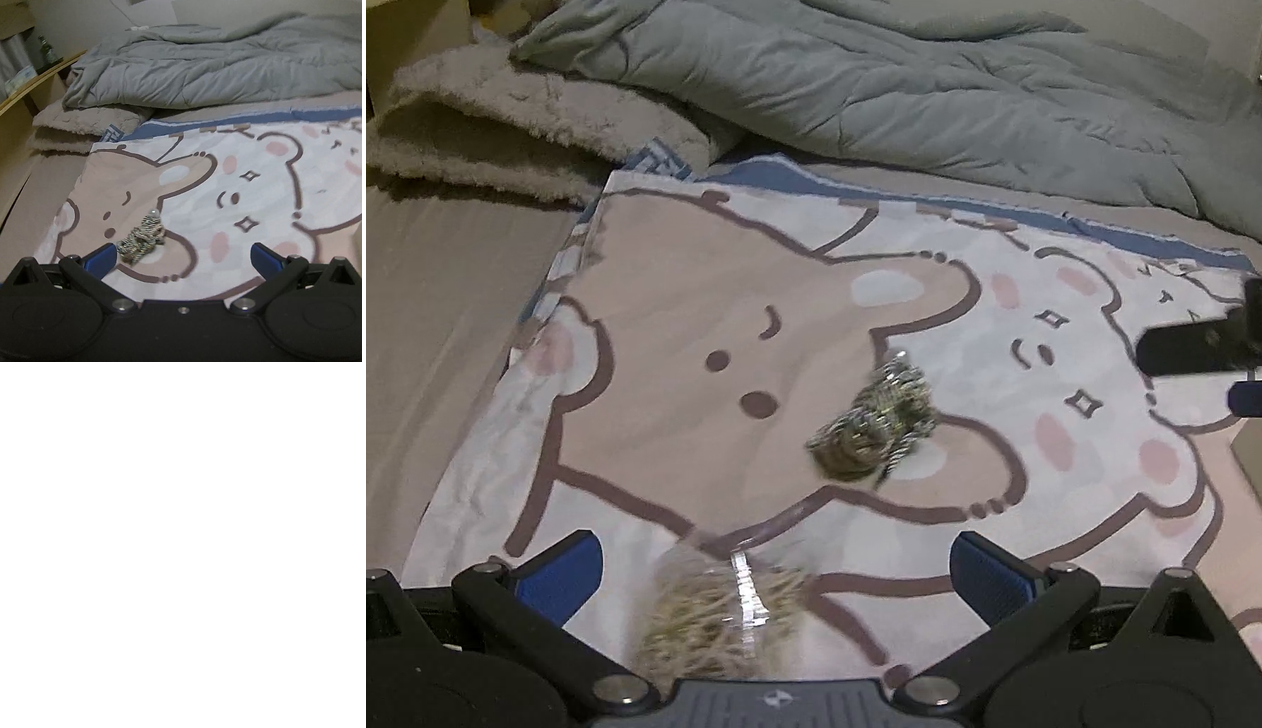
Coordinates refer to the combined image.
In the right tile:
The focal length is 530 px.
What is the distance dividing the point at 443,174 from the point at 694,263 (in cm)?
37.6

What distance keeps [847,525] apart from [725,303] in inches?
8.31

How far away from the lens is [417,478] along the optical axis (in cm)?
26.5

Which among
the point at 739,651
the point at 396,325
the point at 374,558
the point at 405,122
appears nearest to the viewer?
the point at 739,651

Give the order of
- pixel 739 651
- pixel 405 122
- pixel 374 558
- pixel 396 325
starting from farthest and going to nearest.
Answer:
1. pixel 405 122
2. pixel 396 325
3. pixel 374 558
4. pixel 739 651

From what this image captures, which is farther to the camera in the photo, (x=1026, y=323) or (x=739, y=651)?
(x=1026, y=323)

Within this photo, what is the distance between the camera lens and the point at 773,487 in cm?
29.6

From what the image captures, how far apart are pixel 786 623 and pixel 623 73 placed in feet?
1.913

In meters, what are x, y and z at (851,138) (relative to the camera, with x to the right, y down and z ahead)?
(0.054, -0.298, 0.652)

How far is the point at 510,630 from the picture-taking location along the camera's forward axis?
0.064 meters

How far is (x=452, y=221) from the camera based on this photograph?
481 mm

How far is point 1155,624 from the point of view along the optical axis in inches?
2.64

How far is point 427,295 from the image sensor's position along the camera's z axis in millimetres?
393

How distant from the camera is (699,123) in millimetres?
622

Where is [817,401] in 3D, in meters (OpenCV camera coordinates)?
(0.002, 0.025, 0.350)

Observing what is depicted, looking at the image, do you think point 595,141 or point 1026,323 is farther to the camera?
point 595,141

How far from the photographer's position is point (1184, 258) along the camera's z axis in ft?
2.020

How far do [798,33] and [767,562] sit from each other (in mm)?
689

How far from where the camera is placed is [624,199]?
0.457 metres

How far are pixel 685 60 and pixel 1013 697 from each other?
0.643 m

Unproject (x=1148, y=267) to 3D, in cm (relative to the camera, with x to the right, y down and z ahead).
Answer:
(42.3, -13.1, 56.4)

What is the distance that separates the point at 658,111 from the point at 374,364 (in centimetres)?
42.2

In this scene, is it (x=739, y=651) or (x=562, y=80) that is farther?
(x=562, y=80)
